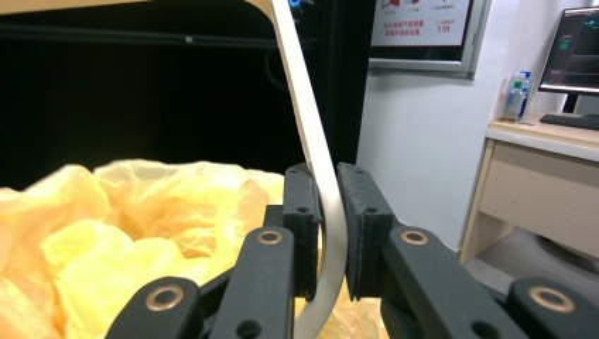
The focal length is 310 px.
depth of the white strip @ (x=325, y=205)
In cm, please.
Looks like 9.2 cm.

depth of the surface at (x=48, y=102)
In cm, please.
Looks like 107.0 cm.

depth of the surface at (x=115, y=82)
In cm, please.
Looks like 116.1 cm.

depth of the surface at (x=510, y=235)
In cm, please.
Looks like 178.3 cm.

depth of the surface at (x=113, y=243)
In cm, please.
Looks like 19.1 cm.

